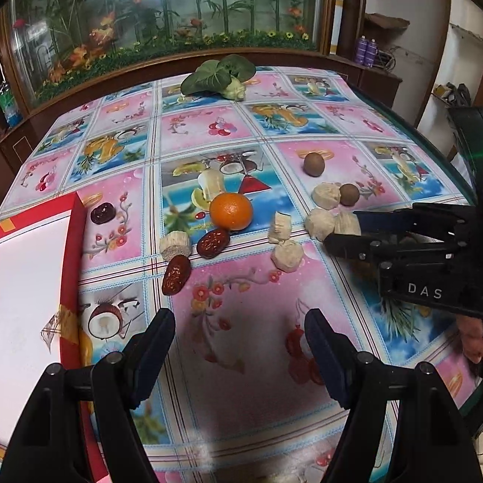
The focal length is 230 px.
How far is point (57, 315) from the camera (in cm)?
11.9
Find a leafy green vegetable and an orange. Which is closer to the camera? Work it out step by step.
Leafy green vegetable: at (218, 75), depth ≈ 32.2 cm
Orange: at (231, 210), depth ≈ 17.3 cm
Comparison: 17.3 < 32.2
Closer: orange
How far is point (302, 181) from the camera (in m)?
0.231
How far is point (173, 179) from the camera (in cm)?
23.3
